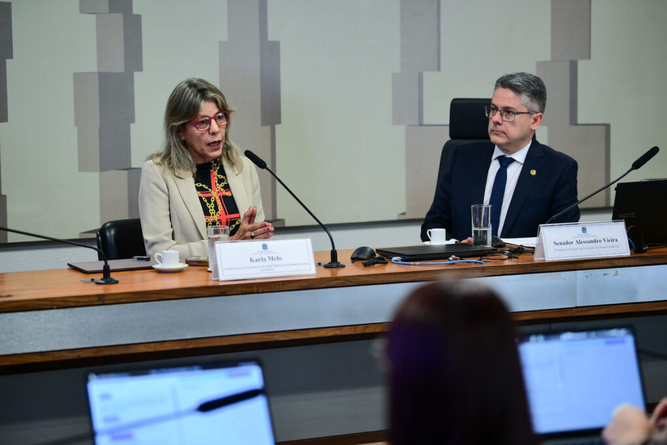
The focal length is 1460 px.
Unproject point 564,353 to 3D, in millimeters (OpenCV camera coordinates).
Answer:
(388, 220, 2465)

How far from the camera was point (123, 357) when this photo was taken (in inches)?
154

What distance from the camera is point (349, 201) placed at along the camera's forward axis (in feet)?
25.0

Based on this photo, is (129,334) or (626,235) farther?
(626,235)

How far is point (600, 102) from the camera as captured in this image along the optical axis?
8.37 m

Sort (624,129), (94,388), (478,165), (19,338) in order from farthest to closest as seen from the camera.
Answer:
(624,129)
(478,165)
(19,338)
(94,388)

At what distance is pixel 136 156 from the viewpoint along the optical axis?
271 inches

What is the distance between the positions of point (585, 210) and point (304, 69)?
2.02m

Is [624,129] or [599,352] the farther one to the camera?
[624,129]

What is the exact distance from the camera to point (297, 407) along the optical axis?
4.27 m

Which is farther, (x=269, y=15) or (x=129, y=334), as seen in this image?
(x=269, y=15)

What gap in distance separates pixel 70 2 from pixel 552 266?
307cm

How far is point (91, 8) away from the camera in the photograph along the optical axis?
6641mm

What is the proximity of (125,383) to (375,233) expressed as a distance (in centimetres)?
565

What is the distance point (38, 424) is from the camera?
3.78 metres

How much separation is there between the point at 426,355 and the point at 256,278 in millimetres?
2642

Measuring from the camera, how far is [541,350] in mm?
2436

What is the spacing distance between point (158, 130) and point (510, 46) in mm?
2200

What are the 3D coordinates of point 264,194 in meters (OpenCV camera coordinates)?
(-0.35, -0.14, 7.36)

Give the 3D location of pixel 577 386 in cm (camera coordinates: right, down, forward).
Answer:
(42, 28, 249)

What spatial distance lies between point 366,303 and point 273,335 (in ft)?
1.05

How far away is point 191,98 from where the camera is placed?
5.55m

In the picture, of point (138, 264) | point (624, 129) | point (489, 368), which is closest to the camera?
point (489, 368)
